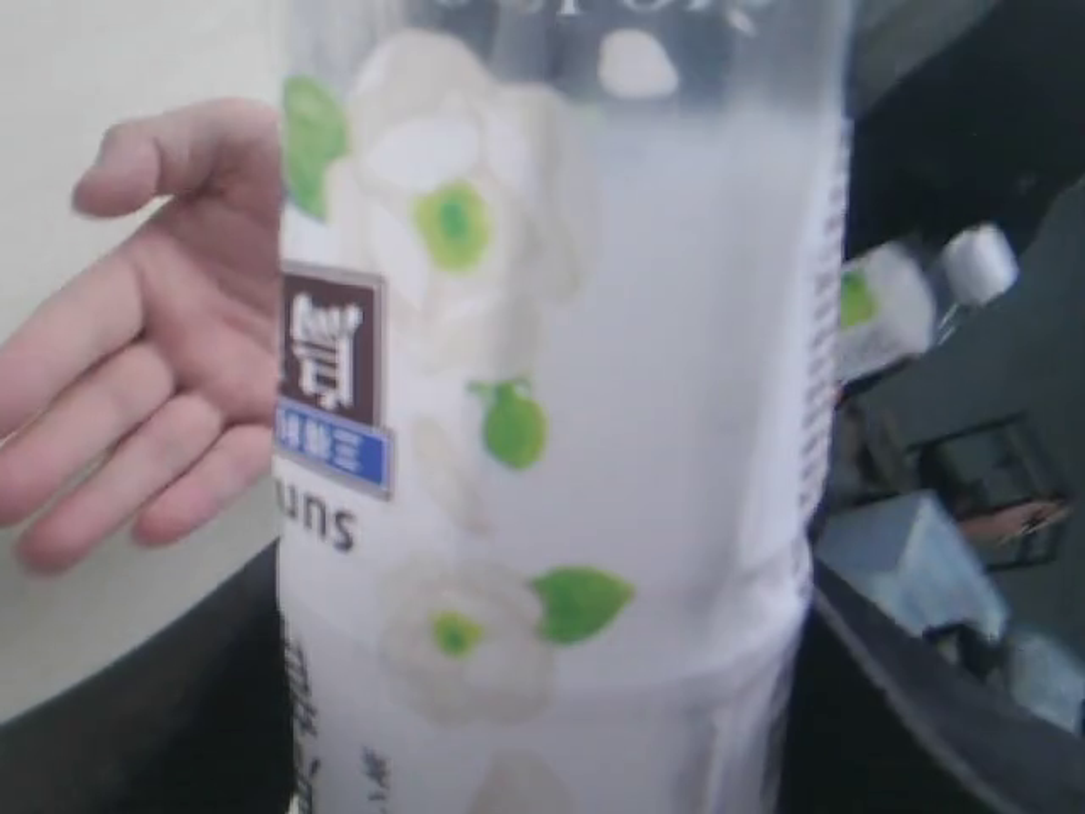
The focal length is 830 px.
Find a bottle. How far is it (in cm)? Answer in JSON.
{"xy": [909, 295], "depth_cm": 49.2}
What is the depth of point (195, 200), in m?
0.245
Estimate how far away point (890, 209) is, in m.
0.662
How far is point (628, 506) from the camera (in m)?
0.079
